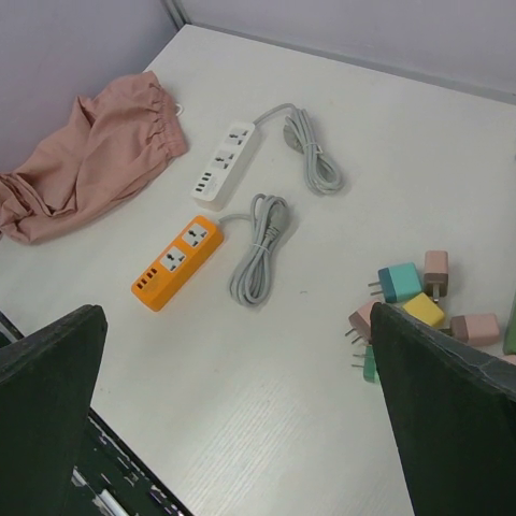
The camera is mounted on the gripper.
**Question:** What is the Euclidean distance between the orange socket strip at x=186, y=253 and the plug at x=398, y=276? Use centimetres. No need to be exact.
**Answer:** ~30 centimeters.

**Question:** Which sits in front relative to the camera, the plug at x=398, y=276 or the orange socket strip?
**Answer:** The plug.

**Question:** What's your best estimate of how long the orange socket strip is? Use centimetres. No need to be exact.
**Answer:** ~16 centimeters.

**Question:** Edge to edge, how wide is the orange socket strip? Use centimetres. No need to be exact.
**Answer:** ~5 centimeters.

